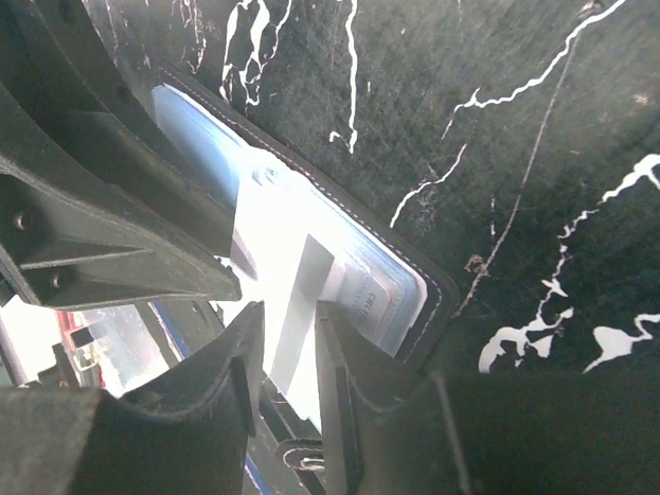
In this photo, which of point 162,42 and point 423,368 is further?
point 162,42

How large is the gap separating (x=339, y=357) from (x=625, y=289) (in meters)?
0.058

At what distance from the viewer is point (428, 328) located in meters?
0.133

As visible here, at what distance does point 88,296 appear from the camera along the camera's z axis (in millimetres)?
170

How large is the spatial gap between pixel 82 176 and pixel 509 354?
0.446 feet

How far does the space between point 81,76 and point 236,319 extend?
0.108 meters

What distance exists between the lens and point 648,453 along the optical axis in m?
0.036

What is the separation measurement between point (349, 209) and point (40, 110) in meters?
0.122

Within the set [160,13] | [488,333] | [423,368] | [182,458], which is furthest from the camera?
[160,13]

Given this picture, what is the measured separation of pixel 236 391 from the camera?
9.8cm

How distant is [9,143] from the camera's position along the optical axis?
128 mm

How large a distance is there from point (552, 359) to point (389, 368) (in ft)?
0.146

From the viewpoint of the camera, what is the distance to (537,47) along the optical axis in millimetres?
90

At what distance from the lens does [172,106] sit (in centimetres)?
19.0

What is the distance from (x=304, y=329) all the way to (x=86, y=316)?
0.680 meters

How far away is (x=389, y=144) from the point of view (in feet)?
0.409

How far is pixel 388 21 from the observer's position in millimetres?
112

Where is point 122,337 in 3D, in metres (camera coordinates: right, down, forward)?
(-0.241, 0.104, 0.513)

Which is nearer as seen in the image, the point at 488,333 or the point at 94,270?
the point at 488,333

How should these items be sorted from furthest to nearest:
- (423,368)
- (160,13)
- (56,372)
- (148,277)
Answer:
(56,372) > (160,13) > (148,277) > (423,368)

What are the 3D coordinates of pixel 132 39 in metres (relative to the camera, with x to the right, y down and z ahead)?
(-0.099, -0.104, 0.222)

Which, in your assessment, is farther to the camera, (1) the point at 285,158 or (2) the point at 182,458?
(1) the point at 285,158

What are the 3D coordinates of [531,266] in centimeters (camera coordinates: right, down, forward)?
(4.5, 0.4, 10.6)
